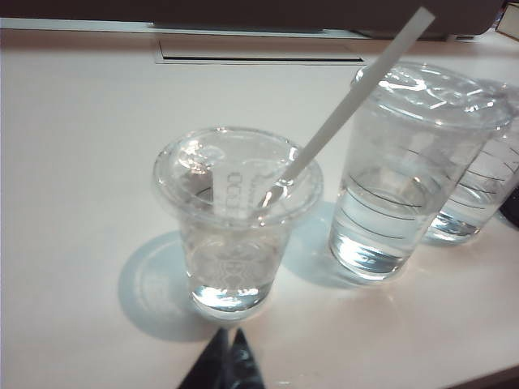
- How far left or right should I steer the arm to line up with the straw at pixel (422, 18)?
[A] right: 73 mm
[B] left: 73 mm
- [A] right: 73 mm
- From fingertips to the tall cup at pixel (422, 126), what's the distance?
[A] 159 mm
[B] 253 mm
[C] 402 mm
- [A] 159 mm
- Where is the straw at pixel (422, 18) vertically relative to where my hand is pointing, in the wrist camera image?
[A] up: 69 mm
[B] down: 69 mm
- [A] up: 69 mm
- How much more must the gripper move forward for its fingers to be level with the straw at pixel (422, 18)?
[A] 105 mm
[B] 28 mm
[C] 203 mm
[D] 54 mm
- [A] 105 mm
